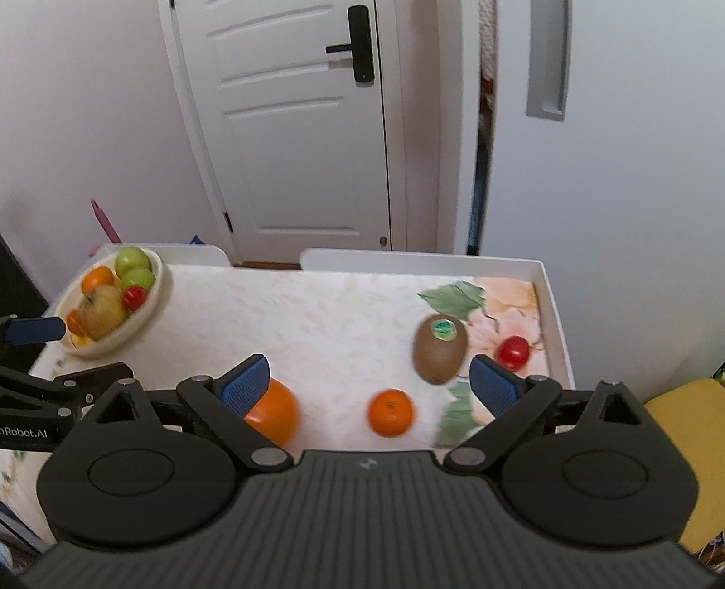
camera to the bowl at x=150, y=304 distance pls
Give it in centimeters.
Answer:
around 34.6 cm
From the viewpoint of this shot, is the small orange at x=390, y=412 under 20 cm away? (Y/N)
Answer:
N
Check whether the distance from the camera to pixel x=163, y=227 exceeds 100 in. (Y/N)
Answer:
N
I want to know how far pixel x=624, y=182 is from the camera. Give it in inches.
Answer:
around 12.3 in
